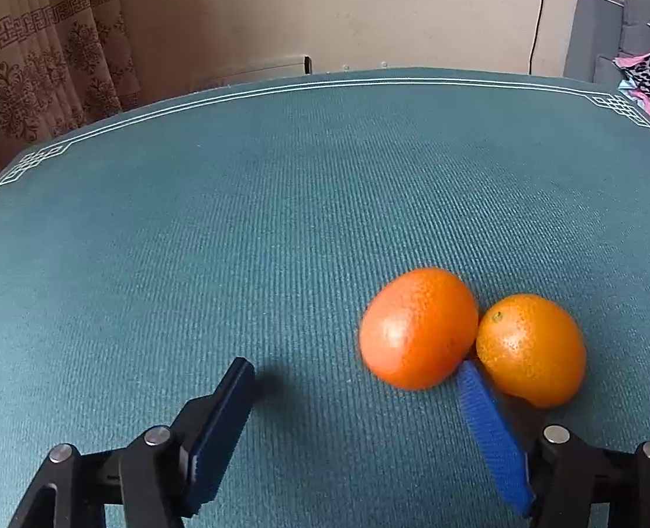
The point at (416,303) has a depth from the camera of 10.6 centimeters.
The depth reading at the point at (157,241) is 17.5 centimeters.
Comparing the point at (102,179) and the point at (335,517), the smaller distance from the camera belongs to the point at (335,517).
